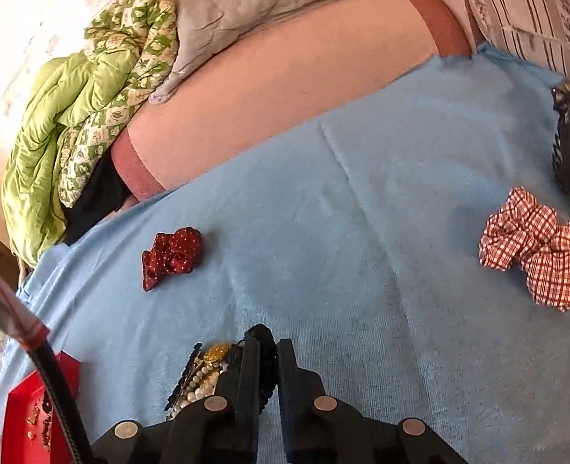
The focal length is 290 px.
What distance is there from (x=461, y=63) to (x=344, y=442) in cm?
59.3

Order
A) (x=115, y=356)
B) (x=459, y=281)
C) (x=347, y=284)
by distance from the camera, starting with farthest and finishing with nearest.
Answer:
1. (x=115, y=356)
2. (x=347, y=284)
3. (x=459, y=281)

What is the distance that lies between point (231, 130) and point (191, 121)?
0.261 feet

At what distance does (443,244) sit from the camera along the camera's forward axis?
0.200m

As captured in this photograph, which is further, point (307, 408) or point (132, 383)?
point (132, 383)

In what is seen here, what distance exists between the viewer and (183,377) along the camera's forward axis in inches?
8.32

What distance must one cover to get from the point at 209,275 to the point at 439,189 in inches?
9.84

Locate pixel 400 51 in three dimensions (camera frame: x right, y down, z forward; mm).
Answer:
(216, -339, 424)

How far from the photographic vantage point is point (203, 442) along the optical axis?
0.183 ft

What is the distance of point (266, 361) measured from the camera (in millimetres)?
109

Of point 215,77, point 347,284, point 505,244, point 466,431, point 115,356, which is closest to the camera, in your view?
point 466,431

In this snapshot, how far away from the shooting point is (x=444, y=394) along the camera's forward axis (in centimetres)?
12.9

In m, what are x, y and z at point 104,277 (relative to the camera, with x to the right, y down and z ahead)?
(-0.310, 0.071, 0.421)

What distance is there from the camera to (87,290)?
419 mm

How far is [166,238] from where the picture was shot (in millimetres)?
340

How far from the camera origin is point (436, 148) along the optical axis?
0.903ft

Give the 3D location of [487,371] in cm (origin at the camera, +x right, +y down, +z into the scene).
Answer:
(12.4, 7.6, 12.5)

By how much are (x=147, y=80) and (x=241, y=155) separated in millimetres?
255

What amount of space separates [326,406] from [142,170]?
58.9 cm

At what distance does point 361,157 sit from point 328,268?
0.511 ft

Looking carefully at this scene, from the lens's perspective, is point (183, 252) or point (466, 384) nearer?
point (466, 384)

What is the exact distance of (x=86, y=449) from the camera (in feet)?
0.114

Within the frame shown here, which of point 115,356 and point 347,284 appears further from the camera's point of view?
point 115,356
